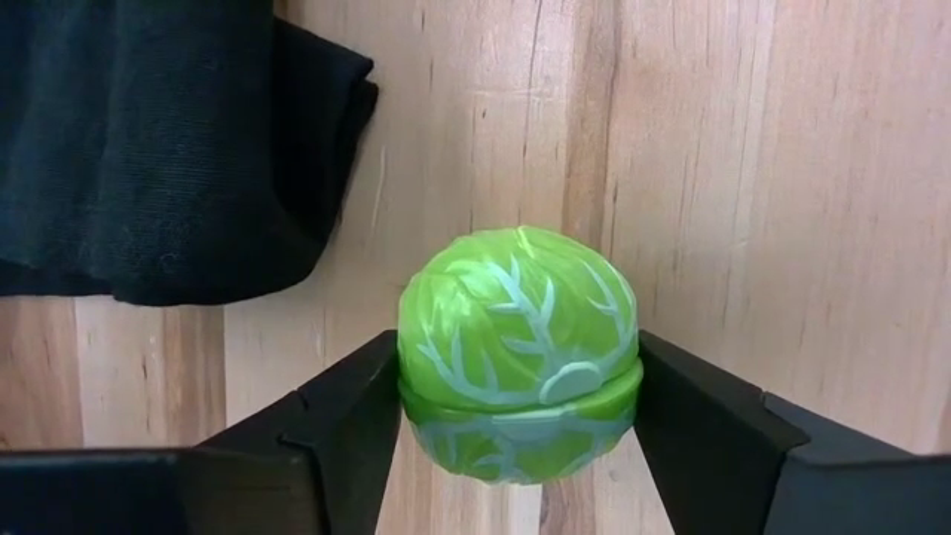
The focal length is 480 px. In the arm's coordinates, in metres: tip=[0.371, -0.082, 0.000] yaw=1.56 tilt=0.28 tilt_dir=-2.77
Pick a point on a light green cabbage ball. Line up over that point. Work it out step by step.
Light green cabbage ball: at (517, 354)
Going straight down, the gripper lands at: (522, 356)
Gap right in the picture ≈ 0.000 m
Gap up in the picture ≈ 0.009 m
Picture right, in the arm's axes = (cos(yaw), sin(yaw)) = (cos(1.56), sin(1.56)) = (0.011, 1.000)
Picture up, in the arm's axes = (-sin(yaw), cos(yaw)) = (-1.000, 0.011)
Move = gap right × picture right + gap up × picture up = 0.000 × (0.011, 1.000) + 0.009 × (-1.000, 0.011) = (-0.009, 0.000) m
Target = tip + move = (0.371, -0.082) + (-0.009, 0.000) = (0.362, -0.082) m
Distance to move = √((-0.009)² + 0.000²) = 0.009 m
Already lined up (within 0.02 m)? 0.009 < 0.02, so yes
